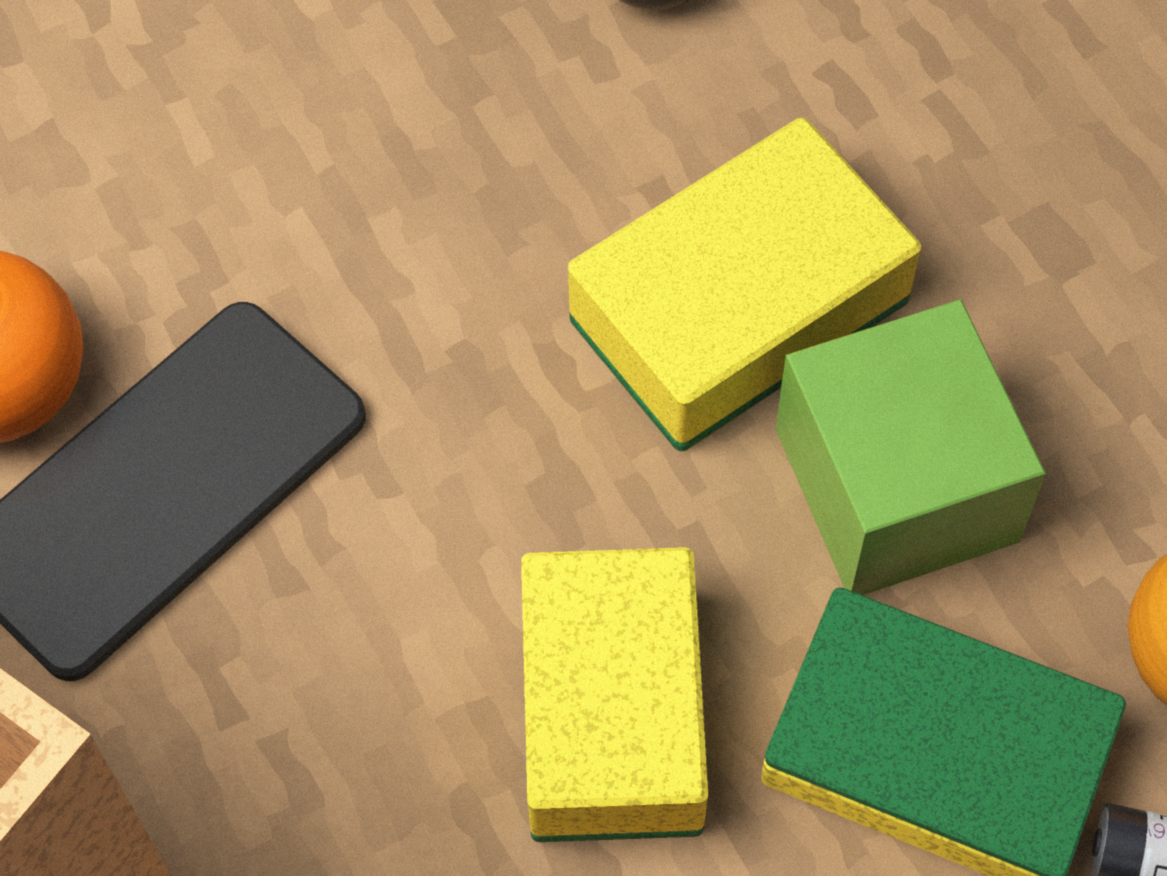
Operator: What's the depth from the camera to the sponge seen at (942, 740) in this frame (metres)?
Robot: 0.771
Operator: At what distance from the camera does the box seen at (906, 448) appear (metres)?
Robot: 0.783
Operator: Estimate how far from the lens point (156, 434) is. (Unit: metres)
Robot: 0.842
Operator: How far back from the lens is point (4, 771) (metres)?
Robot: 0.658
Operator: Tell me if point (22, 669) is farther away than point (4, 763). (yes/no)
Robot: yes
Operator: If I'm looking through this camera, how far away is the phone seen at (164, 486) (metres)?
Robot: 0.833
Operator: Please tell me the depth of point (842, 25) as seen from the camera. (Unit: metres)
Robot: 0.926
